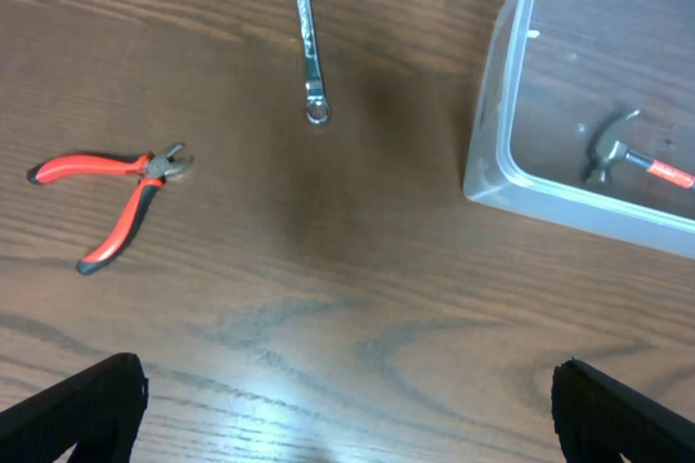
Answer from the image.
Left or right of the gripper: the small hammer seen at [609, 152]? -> right
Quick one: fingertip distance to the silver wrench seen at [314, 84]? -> approximately 26.4 cm
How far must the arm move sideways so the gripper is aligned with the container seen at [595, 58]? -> right by 20.1 cm
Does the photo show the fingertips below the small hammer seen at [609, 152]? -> yes
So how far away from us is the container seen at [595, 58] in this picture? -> approximately 33.9 cm
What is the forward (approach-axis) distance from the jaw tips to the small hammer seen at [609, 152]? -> approximately 24.7 cm
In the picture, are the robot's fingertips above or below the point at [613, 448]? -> above
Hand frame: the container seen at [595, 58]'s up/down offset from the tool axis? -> up by 5.1 cm
